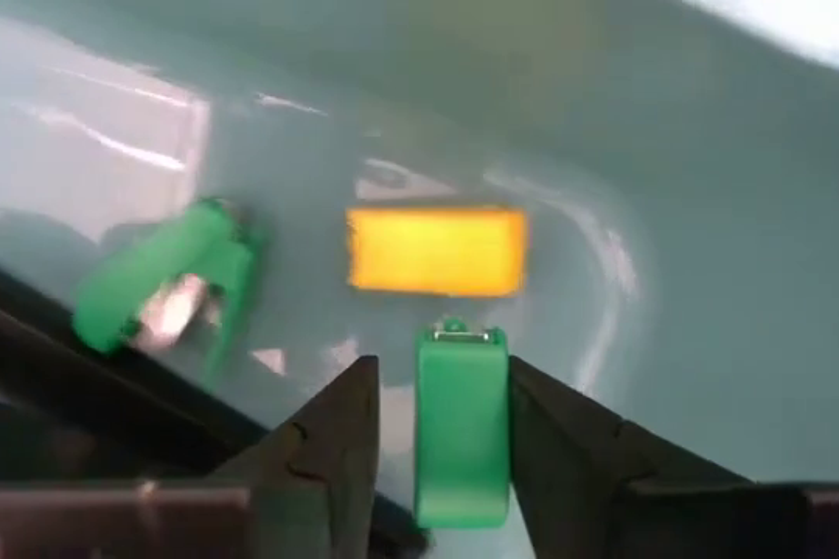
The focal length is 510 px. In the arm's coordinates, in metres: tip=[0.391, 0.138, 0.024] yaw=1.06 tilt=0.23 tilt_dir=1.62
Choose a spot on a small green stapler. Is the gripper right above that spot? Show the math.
Small green stapler: at (460, 420)
Spot straight below the gripper: (434, 373)
Offset right in the picture ~ -0.001 m
Offset up in the picture ~ 0.000 m
Picture right, in the arm's axes = (cos(yaw), sin(yaw)) = (cos(1.06), sin(1.06)) = (0.489, 0.872)
Picture up, in the arm's axes = (-sin(yaw), cos(yaw)) = (-0.872, 0.489)
Move = offset right * picture right + offset up * picture up = -0.001 * (0.489, 0.872) + 0.000 * (-0.872, 0.489) = (0.000, -0.001) m
Target = tip + move = (0.391, 0.138) + (0.000, -0.001) = (0.391, 0.137) m
Distance to move = sqrt(0.000**2 + (-0.001)**2) = 0.001 m
Lined up (within 0.02 m)? 0.001 < 0.02, so yes
